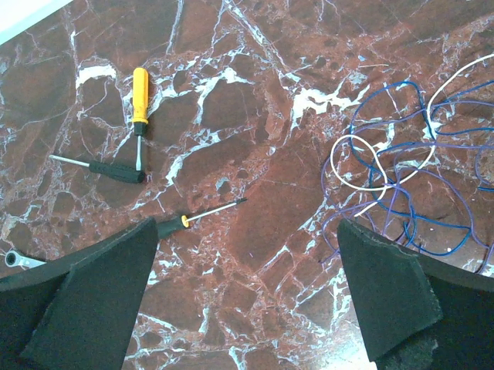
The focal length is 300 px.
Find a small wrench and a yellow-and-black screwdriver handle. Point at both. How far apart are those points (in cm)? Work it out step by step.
Small wrench: pixel (14, 260), depth ≈ 40.5 cm
Yellow-and-black screwdriver handle: pixel (141, 77), depth ≈ 37.3 cm
Difference in the image plane ≈ 30.0 cm
Depth difference = 40.5 - 37.3 = 3.2 cm
Distance = √(difference in the image plane² + depth difference²) = √(30.0² + 3.2²) = 30.2 cm
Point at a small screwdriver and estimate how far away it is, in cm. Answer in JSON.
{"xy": [124, 173], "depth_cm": 36.5}
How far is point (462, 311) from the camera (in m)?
0.066
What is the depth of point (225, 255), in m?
0.344
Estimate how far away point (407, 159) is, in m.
0.311
